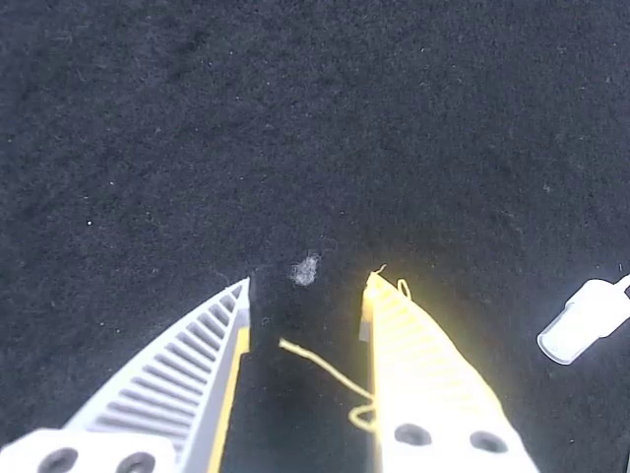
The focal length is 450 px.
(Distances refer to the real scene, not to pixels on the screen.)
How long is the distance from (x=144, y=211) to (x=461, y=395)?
112mm

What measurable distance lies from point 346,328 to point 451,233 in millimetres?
63

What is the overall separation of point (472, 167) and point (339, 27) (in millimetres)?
83

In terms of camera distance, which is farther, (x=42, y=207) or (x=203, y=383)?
(x=42, y=207)

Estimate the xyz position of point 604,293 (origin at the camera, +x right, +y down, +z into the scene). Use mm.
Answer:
(141, 29, 210)

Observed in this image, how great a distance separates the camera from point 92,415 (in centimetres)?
8.1

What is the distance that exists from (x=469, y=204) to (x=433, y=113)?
1.66 inches

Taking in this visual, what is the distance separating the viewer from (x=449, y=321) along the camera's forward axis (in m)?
0.190

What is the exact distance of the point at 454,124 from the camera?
196 mm

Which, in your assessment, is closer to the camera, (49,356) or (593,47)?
(49,356)

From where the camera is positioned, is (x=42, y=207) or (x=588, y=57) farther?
(x=588, y=57)

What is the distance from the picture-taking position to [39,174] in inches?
5.56

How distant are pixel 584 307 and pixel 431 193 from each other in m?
0.094

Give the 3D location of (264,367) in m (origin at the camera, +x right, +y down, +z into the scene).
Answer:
(-0.014, 0.049, 0.162)

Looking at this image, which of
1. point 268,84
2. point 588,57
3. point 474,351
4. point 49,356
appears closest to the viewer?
point 49,356

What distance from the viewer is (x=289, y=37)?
17.3 centimetres

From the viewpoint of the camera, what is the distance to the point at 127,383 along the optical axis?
0.293 ft

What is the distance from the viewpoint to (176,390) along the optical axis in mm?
89

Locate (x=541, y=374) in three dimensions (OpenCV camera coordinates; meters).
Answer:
(0.108, 0.066, 0.204)

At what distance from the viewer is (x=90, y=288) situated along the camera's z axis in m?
0.144

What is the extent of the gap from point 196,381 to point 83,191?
84mm

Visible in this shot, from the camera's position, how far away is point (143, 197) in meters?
0.151

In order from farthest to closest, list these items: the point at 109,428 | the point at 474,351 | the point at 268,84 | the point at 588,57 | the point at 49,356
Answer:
1. the point at 588,57
2. the point at 474,351
3. the point at 268,84
4. the point at 49,356
5. the point at 109,428
